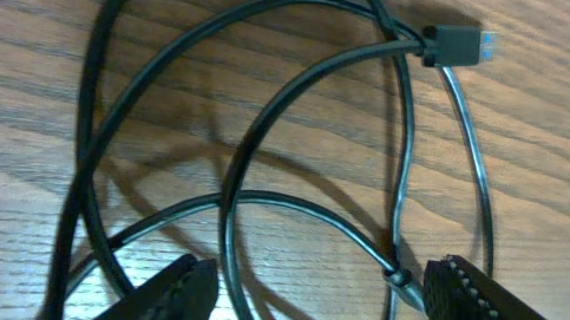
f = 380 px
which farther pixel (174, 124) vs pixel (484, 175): Pixel (484, 175)
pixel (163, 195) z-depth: 0.137 metres
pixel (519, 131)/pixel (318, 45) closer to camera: Pixel (318, 45)
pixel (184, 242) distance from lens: 0.142 metres
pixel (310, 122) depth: 0.145 metres
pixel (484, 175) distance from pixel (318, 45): 0.098 metres
